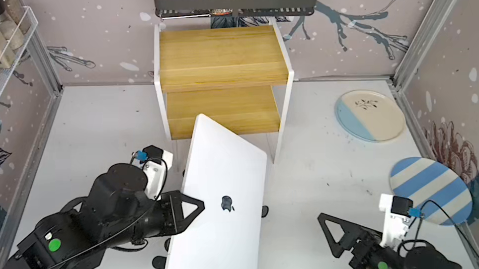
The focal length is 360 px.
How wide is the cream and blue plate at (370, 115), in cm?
21.5
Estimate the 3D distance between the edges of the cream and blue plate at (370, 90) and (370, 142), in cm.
20.0
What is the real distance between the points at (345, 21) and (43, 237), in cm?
103.9
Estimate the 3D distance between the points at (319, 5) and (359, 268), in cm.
76.7
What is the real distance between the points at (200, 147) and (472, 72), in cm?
76.7
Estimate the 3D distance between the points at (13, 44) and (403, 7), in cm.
109.7
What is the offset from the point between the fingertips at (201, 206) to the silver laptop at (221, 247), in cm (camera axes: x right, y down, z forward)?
3.7, 8.5, 2.8
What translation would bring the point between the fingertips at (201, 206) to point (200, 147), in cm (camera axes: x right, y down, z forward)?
-0.3, -10.5, 3.1
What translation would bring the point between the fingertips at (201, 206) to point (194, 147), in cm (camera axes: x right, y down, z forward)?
-1.5, -10.5, 3.1
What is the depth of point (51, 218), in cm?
47.2
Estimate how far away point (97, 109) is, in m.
1.193
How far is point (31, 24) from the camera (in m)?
0.934
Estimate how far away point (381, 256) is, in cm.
60.0
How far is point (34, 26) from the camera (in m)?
0.934
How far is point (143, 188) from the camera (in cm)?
48.8
